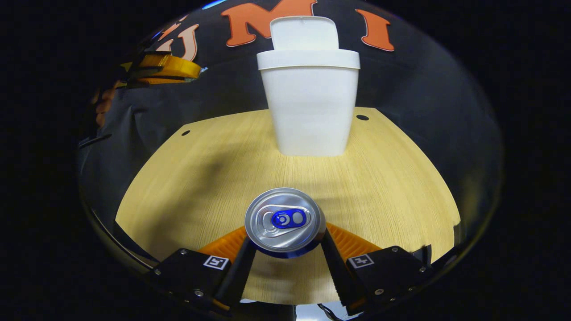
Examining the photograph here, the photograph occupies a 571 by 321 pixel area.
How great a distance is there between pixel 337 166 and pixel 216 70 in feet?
2.051

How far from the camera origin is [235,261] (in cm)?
6.6

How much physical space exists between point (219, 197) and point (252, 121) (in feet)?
1.223

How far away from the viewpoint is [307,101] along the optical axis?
9.63 inches

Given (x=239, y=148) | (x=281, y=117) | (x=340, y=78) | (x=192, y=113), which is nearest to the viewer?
(x=340, y=78)

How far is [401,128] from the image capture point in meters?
0.516

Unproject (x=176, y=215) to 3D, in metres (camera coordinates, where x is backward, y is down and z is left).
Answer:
(-0.244, 0.139, 0.264)

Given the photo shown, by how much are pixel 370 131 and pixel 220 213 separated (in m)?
0.514

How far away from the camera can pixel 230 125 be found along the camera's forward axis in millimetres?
540

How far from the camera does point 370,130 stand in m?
0.424

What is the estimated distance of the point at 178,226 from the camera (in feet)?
0.731

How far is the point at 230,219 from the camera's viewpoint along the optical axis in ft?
0.802

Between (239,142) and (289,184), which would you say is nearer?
(289,184)

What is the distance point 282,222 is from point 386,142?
0.436 meters

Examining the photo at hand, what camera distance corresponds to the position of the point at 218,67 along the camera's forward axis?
407 mm

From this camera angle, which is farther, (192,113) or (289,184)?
(192,113)

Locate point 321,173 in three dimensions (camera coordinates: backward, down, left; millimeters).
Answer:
(-312, 23, -78)
